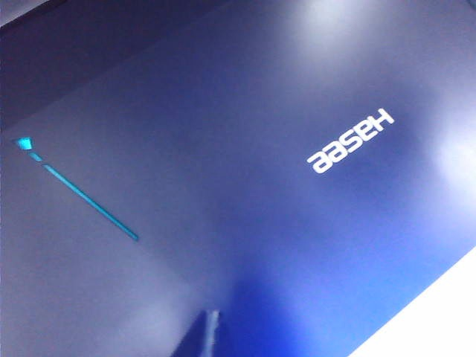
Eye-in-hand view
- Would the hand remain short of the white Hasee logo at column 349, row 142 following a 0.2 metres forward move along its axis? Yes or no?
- no
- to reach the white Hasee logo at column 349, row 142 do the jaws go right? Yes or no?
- yes
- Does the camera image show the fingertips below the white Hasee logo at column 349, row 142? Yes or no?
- yes
